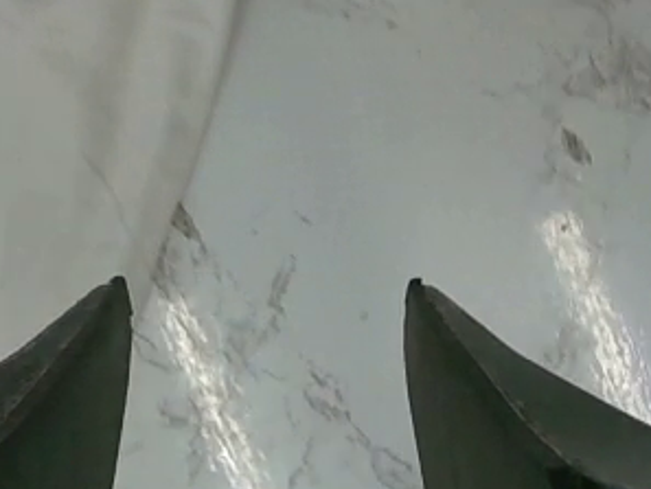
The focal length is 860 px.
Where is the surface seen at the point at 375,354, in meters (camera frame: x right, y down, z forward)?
(0.016, 0.035, 0.284)

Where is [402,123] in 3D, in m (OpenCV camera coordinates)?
(0.024, -0.039, 0.273)

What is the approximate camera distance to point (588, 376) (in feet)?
0.912

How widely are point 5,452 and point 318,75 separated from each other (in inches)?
8.21

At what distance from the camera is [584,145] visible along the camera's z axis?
0.268 meters

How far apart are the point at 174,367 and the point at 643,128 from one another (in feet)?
0.557

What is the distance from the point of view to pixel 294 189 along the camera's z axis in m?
0.280

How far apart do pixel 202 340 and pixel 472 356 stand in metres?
0.190

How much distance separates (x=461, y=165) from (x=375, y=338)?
6.3 centimetres

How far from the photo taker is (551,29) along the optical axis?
0.264 m

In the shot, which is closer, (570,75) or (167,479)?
(570,75)

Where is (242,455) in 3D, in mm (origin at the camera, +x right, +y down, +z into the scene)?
(-29, 71, 294)

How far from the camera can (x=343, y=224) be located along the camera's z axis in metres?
0.279

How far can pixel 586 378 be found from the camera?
278 mm

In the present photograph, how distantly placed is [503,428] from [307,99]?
0.199m

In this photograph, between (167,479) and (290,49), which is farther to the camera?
(167,479)

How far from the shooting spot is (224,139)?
11.01 inches

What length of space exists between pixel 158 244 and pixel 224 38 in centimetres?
7.2

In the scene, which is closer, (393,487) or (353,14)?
(353,14)

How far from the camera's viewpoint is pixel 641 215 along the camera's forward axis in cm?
26.9

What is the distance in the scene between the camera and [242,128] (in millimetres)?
279
